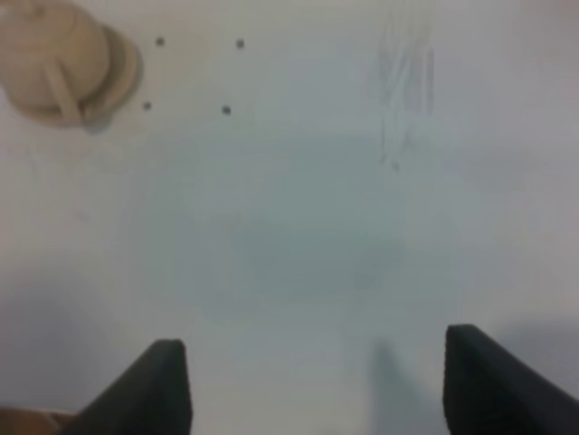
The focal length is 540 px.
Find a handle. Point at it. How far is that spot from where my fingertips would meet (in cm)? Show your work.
Where the fingertips would meet: at (308, 361), depth ~ 12.0 cm
Handle: at (61, 91), depth ~ 41.0 cm
Ahead = object depth - fingertip depth = 41.0 - 12.0 = 29.0 cm
Right of the fingertips ~ -17.3 cm
Down from the fingertips ~ -12.7 cm
Distance = sqrt(ahead**2 + right**2 + down**2) = sqrt(29.0**2 + (-17.3)**2 + (-12.7)**2) = 36.1 cm
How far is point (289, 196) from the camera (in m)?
0.402
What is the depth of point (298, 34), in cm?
47.8
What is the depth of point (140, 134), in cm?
43.9
